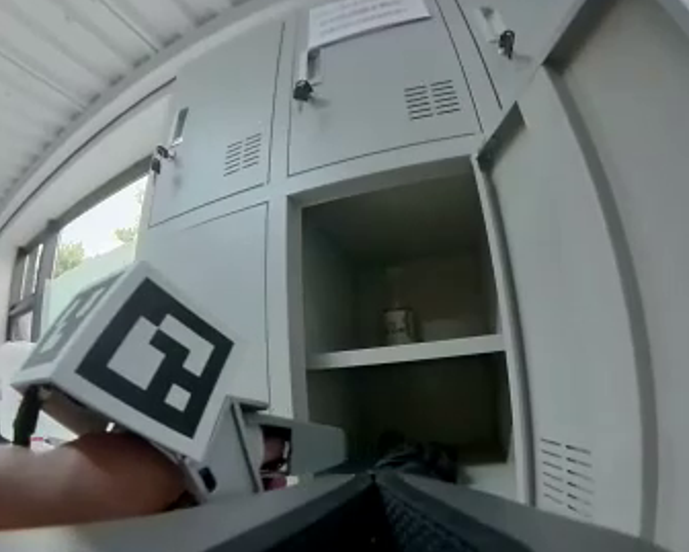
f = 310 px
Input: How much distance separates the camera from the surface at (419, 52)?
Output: It's 40.3cm away.
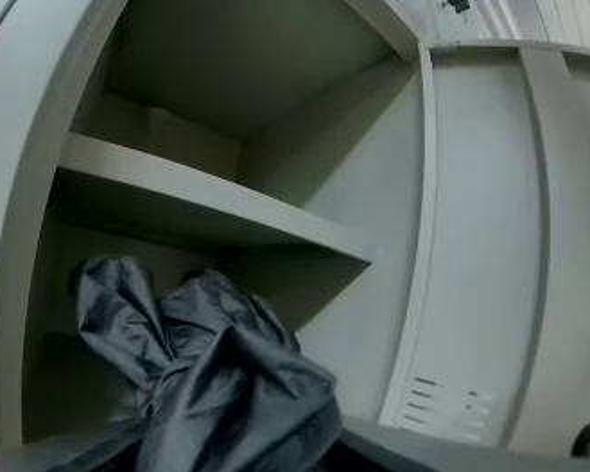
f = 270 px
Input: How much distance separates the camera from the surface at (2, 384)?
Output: It's 4.9cm away.
